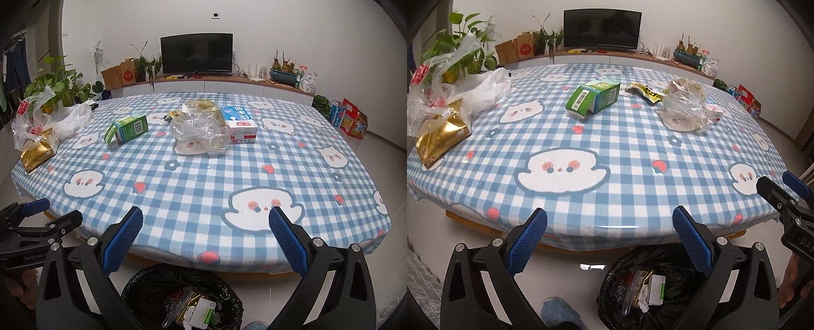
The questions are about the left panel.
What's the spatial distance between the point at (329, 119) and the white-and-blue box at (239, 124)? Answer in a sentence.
distance from the point at (329, 119) to the white-and-blue box at (239, 124) is roughly 1.994 meters

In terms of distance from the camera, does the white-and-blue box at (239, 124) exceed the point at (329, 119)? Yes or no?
no

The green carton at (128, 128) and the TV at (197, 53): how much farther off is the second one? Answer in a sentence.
Taking the green carton at (128, 128) as the reference, the TV at (197, 53) is farther away by 0.947 meters.

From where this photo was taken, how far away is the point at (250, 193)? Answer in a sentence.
The point at (250, 193) appears at a camera distance of 0.232 meters.

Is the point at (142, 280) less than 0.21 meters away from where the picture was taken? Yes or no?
no

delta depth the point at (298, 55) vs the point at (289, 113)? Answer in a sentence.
Depth-wise, the point at (298, 55) exceeds the point at (289, 113) by 0.681 meters.

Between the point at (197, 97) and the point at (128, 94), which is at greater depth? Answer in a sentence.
Looking at the point at (197, 97) and the point at (128, 94), the one further back is the point at (128, 94).

